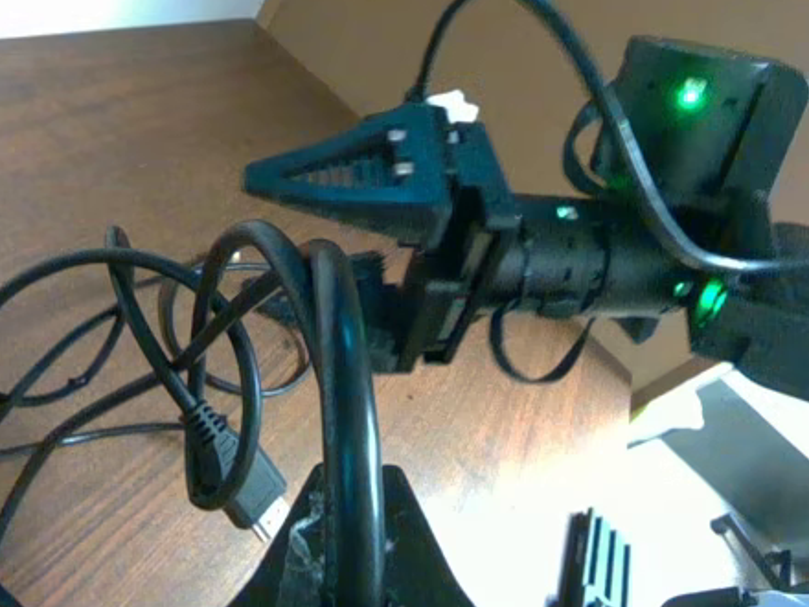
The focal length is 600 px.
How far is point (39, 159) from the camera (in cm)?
50.5
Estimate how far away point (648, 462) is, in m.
2.428
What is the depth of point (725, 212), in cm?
25.1
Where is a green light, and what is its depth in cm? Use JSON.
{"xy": [712, 297], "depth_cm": 24.8}
